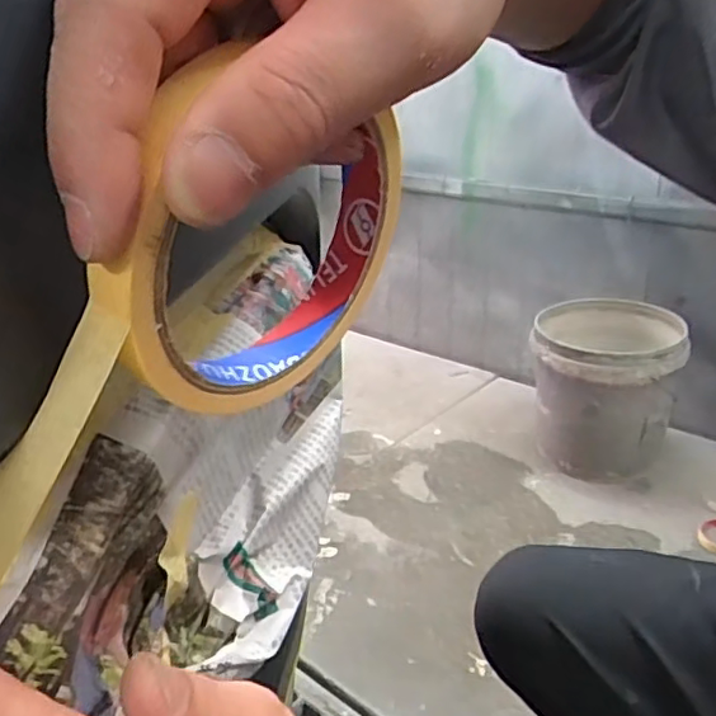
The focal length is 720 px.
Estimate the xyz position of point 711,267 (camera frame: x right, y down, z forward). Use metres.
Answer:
(0.670, -0.172, 1.370)

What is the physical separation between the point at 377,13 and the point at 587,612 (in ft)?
1.854

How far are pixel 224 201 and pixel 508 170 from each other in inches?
56.75

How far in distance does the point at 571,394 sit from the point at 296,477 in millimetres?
1023

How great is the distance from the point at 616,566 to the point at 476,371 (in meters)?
1.202

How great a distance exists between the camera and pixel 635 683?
0.562m

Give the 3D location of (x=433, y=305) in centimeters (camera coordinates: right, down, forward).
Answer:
(19.0, -13.3, 181.9)

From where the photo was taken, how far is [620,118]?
35.4 centimetres

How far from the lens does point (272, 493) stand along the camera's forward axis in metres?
0.327

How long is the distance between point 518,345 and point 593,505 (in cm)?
55.7

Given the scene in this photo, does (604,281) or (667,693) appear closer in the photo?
(667,693)

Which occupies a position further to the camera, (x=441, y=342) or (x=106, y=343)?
(x=441, y=342)

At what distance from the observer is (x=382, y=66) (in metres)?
0.145

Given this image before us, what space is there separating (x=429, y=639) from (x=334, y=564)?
0.695ft

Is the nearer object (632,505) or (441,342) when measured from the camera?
(632,505)

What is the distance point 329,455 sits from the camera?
354 mm

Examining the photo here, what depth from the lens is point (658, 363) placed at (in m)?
1.221

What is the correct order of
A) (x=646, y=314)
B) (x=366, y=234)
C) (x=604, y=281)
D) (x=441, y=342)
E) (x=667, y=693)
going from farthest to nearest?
1. (x=441, y=342)
2. (x=604, y=281)
3. (x=646, y=314)
4. (x=667, y=693)
5. (x=366, y=234)

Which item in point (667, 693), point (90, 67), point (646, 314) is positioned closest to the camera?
point (90, 67)

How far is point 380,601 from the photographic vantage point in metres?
1.081

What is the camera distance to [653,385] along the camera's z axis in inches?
48.81

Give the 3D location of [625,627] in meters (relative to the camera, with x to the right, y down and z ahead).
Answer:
(0.216, 0.218, 0.584)

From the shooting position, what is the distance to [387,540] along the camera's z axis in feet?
3.948
